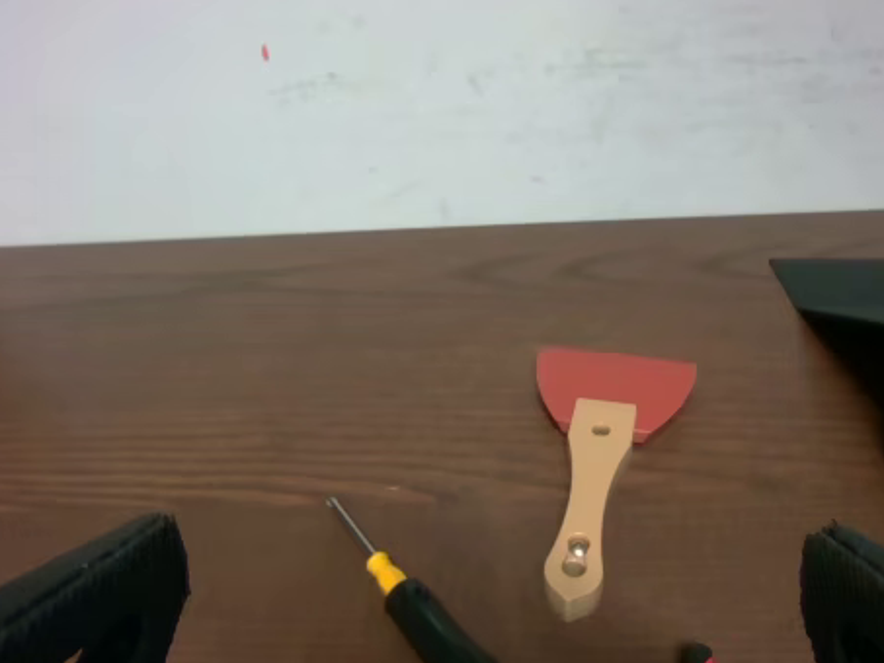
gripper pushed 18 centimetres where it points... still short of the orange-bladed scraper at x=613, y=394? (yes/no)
yes
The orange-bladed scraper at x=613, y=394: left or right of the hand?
right
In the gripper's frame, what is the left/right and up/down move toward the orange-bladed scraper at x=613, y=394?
0.066 metres to the right and 0.120 metres down
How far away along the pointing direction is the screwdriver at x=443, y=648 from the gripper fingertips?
0.091 metres
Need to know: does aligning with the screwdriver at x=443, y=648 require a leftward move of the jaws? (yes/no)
yes
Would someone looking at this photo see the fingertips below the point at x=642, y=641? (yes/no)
no
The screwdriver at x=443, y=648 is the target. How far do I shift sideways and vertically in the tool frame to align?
0.020 metres to the left and 0.142 metres down
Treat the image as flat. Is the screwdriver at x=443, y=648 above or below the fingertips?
below
